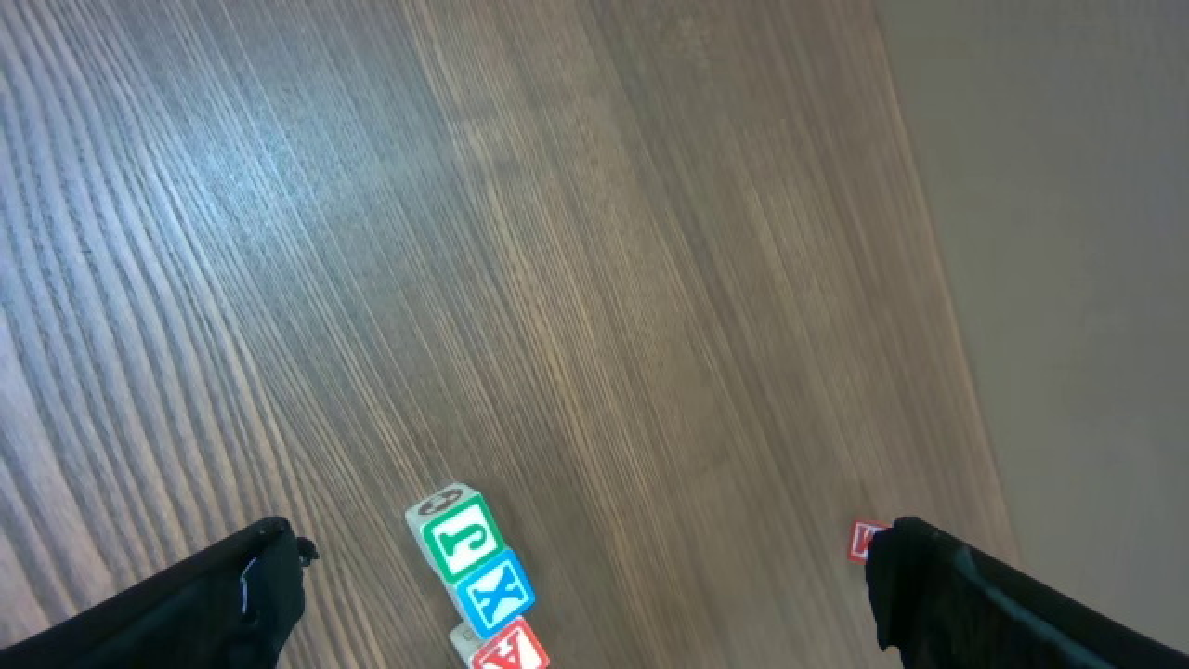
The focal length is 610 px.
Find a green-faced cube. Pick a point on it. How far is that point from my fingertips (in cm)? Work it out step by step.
Where the fingertips would meet: pixel (589, 550), depth ≈ 9.5 cm
Green-faced cube: pixel (452, 523), depth ≈ 25.7 cm
Forward = object depth - fingertip depth = 25.7 - 9.5 = 16.2 cm
Right of the fingertips ≈ -6.0 cm
Down from the fingertips ≈ 4.6 cm
Total distance = √(forward² + right² + down²) = √(16.2² + (-6.0)² + 4.6²) = 17.9 cm
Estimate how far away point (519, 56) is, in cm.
31.7
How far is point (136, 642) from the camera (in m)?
0.062
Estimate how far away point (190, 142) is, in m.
0.241
